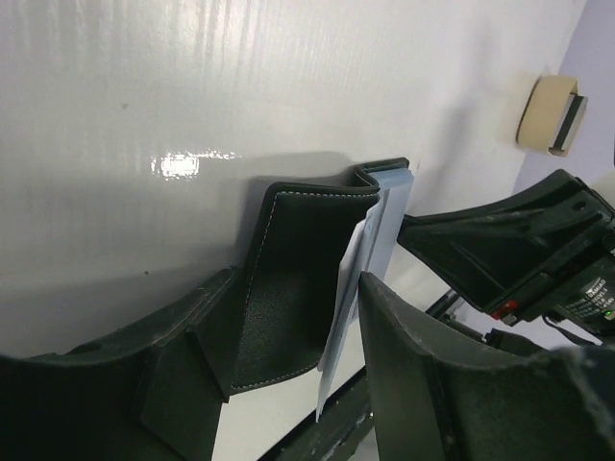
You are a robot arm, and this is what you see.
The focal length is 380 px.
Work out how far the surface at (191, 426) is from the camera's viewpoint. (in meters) Depth: 0.086 meters.
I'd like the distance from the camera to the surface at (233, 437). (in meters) 0.204 meters.
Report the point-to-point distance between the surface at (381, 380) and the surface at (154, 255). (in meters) I'd say 0.078 meters.
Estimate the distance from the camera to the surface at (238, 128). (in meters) Estimated at 0.128 meters.
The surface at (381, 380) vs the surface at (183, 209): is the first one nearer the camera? yes
